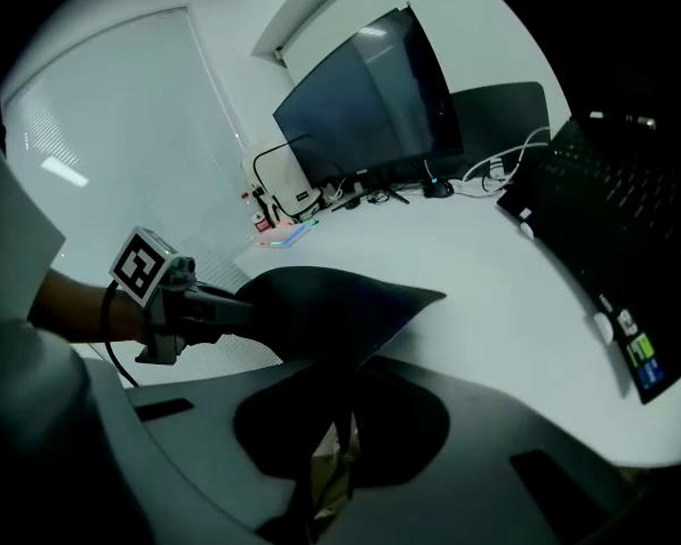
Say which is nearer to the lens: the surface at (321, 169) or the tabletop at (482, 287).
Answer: It's the tabletop at (482, 287).
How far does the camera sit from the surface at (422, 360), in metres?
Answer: Looks like 0.145 m.
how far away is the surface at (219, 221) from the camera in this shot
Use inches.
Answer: Close to 27.4 in.
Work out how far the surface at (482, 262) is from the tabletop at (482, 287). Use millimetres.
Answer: It comes to 45 mm.
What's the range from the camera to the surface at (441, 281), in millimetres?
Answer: Approximately 201 mm.
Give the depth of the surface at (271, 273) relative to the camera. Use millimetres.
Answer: Around 244 mm.
